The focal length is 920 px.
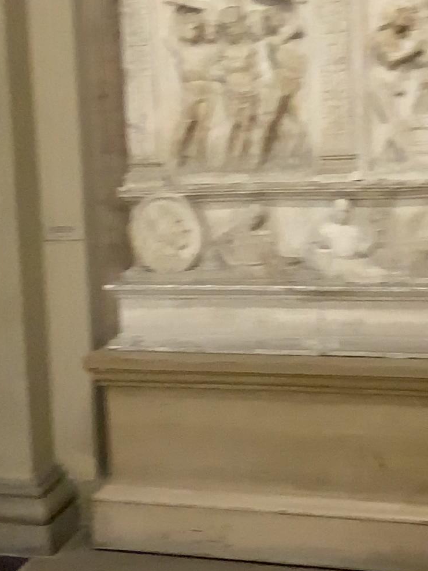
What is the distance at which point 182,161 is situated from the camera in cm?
355

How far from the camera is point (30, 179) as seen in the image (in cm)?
363

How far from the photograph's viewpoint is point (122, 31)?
140 inches

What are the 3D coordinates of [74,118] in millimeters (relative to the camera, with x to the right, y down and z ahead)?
(-560, -672, 3693)

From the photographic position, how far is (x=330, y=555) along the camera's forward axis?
338 cm

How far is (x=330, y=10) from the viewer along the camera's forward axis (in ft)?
10.8

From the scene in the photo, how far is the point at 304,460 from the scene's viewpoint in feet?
11.3

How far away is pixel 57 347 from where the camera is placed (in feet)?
12.4

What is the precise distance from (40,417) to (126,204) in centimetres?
91

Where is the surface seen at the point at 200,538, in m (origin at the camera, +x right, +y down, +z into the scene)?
(-0.05, 0.95, 3.54)

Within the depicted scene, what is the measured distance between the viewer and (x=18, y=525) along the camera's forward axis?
3.70 m

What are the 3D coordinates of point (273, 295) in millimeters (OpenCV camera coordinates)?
(222, 38, 3425)

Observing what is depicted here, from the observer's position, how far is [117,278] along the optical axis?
367 centimetres
